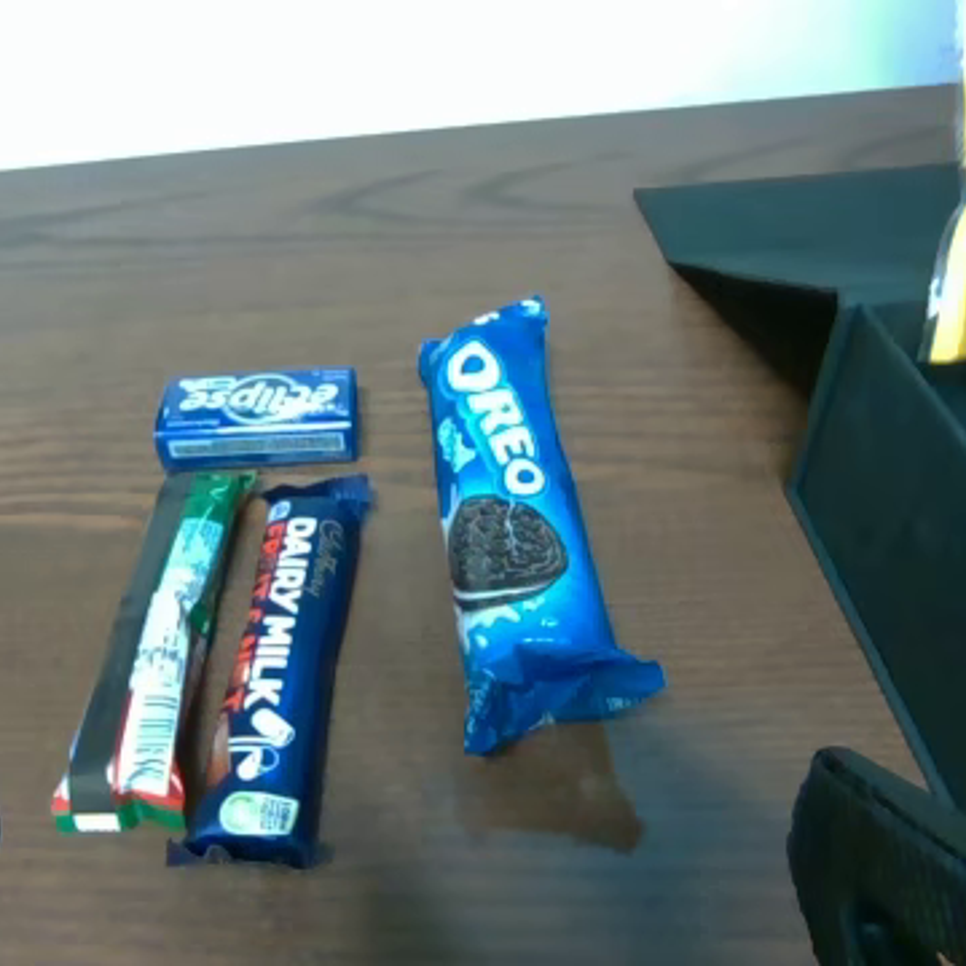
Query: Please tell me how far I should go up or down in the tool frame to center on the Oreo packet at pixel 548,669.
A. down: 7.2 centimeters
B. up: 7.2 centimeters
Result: A. down: 7.2 centimeters
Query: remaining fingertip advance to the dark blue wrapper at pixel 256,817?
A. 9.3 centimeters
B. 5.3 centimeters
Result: A. 9.3 centimeters
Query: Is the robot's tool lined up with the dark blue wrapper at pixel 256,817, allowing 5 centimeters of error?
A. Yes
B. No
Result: B. No
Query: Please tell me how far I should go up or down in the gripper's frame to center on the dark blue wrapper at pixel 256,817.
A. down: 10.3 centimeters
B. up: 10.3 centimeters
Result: A. down: 10.3 centimeters
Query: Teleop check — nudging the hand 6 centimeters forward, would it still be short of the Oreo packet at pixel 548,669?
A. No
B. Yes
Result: B. Yes
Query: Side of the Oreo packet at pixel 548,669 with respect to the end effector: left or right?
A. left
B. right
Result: B. right
